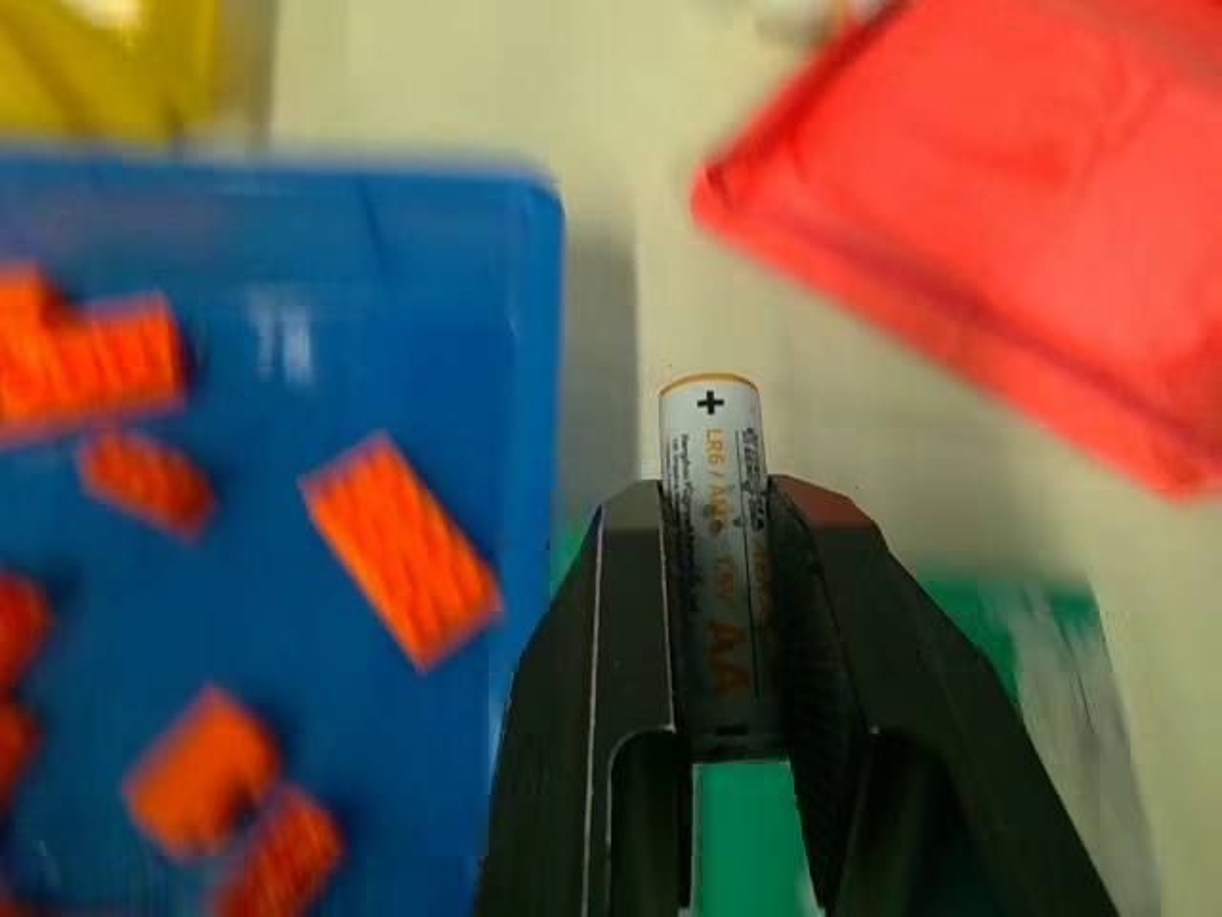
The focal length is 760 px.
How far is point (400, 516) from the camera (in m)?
0.222
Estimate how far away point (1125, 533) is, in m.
0.261
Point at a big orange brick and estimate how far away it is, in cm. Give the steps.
Pixel: (388, 530)
Edge pixels: (357, 580), (447, 516)
Size in the image = √((447 - 357)² + (580 - 516)²) = 110 px
Physical size ≈ 3.1 cm
Depth = focal length × physical size / size in the image = 760 × 3.1 / 110 = 21.4 cm
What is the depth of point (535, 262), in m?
0.222
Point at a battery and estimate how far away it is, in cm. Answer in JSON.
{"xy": [715, 472], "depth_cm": 9.3}
